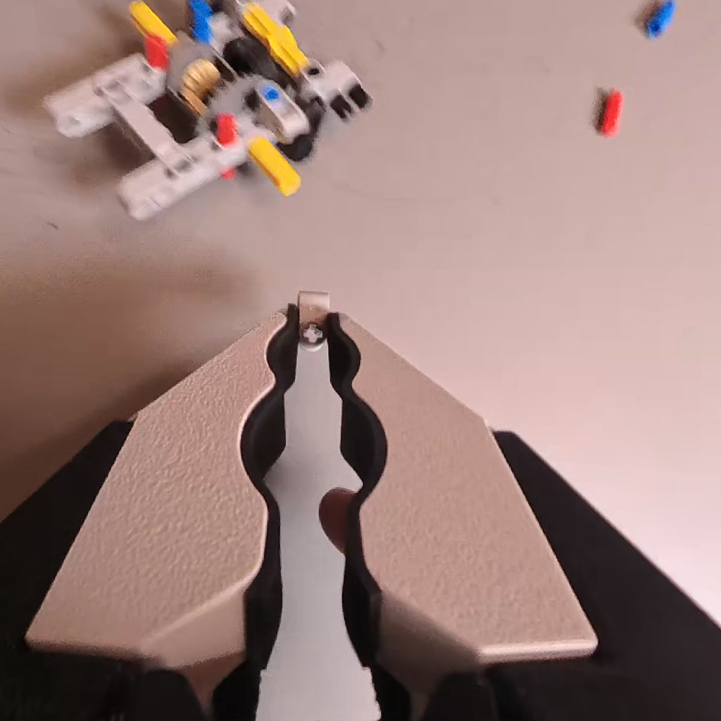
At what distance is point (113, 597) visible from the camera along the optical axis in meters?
0.066

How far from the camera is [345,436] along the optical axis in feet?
0.378

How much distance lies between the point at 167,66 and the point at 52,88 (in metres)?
0.046

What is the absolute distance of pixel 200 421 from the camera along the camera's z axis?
0.094 meters

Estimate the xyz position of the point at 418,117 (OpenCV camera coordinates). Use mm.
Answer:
(19, -82, 200)

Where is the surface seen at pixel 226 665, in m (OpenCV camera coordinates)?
(-0.017, 0.038, 0.071)

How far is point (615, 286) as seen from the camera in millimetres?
197

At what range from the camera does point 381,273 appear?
187 mm

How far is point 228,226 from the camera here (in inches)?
7.20

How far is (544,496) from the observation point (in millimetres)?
84

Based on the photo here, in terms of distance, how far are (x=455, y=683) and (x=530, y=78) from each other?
0.672 ft

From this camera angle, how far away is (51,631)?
0.062 meters

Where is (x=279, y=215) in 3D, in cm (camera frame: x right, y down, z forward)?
(-2.7, -4.6, 18.6)

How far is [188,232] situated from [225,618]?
14.0 centimetres

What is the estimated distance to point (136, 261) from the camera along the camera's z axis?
17.6 cm
